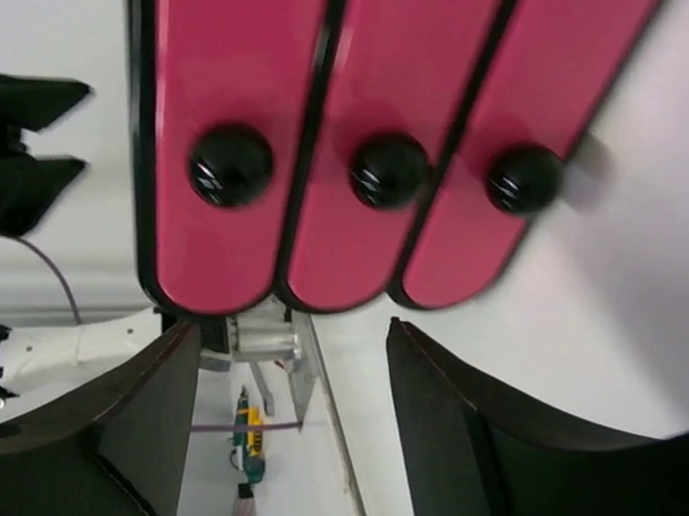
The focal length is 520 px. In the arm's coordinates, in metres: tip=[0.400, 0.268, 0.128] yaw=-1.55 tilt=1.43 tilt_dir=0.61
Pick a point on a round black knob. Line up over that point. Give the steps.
Round black knob: at (232, 157)
Spot straight below the gripper: (668, 324)
Offset right in the picture ≈ -0.019 m
Offset up in the picture ≈ 0.056 m
Picture right, in the arm's axes = (cos(yaw), sin(yaw)) = (cos(-1.55), sin(-1.55)) = (0.021, -1.000)
Picture up, in the arm's axes = (-sin(yaw), cos(yaw)) = (1.000, 0.021)
Move = offset right · picture right + offset up · picture up = -0.019 · (0.021, -1.000) + 0.056 · (1.000, 0.021) = (0.056, 0.020) m
New position = tip + move = (0.400, 0.268) + (0.056, 0.020) = (0.456, 0.288) m
Length of the move = √(0.056² + 0.020²) = 0.059 m
Lined up before moving (within 0.02 m)? 0.059 ≥ 0.02, so no
